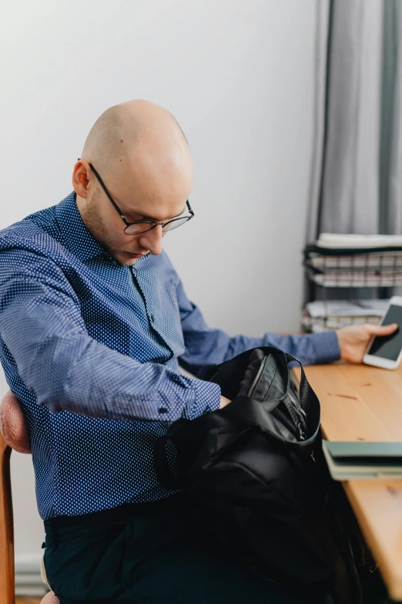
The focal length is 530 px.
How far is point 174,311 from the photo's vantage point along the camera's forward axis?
136cm

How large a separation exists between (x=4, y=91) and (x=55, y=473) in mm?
1243

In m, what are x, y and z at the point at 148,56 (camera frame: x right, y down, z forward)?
(-0.17, -0.78, 1.69)

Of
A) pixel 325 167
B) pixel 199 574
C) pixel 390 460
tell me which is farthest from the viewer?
pixel 325 167

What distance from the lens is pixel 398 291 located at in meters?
1.74

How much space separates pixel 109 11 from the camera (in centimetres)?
166

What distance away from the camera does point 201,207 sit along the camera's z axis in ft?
5.92

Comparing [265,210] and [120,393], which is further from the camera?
[265,210]

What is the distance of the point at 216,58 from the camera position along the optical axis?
1.71 meters

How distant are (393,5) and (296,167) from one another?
0.55 meters

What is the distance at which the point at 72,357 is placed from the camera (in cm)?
85

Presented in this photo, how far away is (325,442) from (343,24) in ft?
4.39

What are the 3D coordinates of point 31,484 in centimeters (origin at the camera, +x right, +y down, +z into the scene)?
(-60, 65, 189)

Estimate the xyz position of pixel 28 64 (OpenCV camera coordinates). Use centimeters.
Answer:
(-54, -75, 168)

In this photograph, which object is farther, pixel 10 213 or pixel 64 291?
pixel 10 213

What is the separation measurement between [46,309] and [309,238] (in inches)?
40.9

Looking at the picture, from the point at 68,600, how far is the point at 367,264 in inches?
46.3

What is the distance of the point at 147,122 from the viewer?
1022 millimetres

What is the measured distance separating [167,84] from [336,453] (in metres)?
1.36

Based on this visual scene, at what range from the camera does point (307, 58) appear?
1.71 m

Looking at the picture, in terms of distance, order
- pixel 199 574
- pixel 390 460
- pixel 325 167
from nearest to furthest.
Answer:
pixel 390 460 → pixel 199 574 → pixel 325 167

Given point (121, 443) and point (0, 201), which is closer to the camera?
point (121, 443)

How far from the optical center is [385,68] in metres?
1.69
